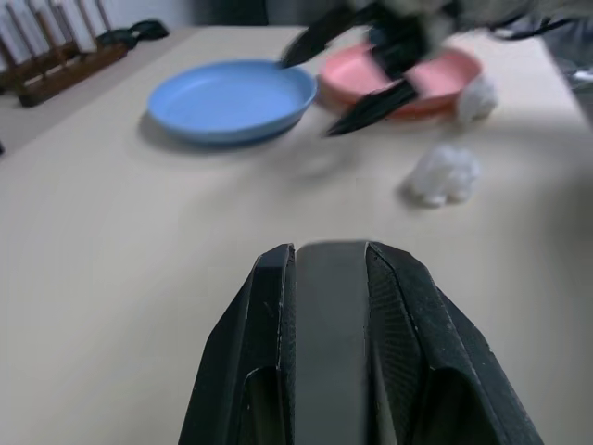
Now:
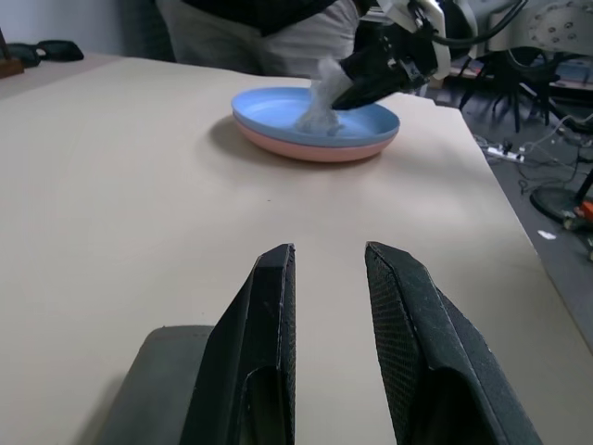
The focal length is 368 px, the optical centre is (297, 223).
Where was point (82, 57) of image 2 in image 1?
[168, 34]
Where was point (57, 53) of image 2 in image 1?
[148, 32]
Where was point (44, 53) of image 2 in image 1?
[138, 34]
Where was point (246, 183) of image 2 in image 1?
[341, 138]
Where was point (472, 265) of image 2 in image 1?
[557, 199]
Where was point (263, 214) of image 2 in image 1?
[360, 165]
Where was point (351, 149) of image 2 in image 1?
[435, 99]
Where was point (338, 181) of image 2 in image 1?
[424, 130]
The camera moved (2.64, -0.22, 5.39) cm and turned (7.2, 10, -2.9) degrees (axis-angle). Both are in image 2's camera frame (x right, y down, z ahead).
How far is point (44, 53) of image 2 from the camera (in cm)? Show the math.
Match in image 1: (138, 34)
Lens distortion: too large to triangulate
Estimated depth ≈ 62.3 cm
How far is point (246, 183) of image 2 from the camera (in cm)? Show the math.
Match in image 1: (341, 138)
Lens distortion: small
With the camera's turn undone = (341, 138) rotated by (-7.2, -10, 2.9) degrees = (279, 187)
Parallax in x = 279 - 246 = 33 px
Pixels from centre = 279 - 297 = -18 px
Depth = (focal length × move right - pixels from centre × move ahead) / parallax = (368 × 2.64 - (-18) × 5.39) / 33 = (971.52 - (-97.02)) / 33 = 1068.54 / 33 = 32.4 cm
